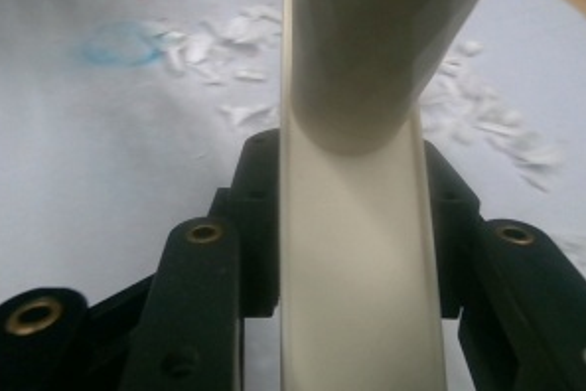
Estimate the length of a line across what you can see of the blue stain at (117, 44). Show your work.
True size ≈ 4.6 cm
Endpoints: (83, 44), (154, 44)
Apparent size = 154 − 83 = 71 px
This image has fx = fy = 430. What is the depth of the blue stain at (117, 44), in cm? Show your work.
Distance = focal length × true size / apparent size = 430 × 4.6 / 71 = 27.9 cm
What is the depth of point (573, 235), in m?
0.247
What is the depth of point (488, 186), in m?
0.259
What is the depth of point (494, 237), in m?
0.070
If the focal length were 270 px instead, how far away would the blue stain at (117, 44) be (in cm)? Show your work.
Distance = focal length × true size / apparent size = 270 × 4.6 / 71 = 17.5 cm
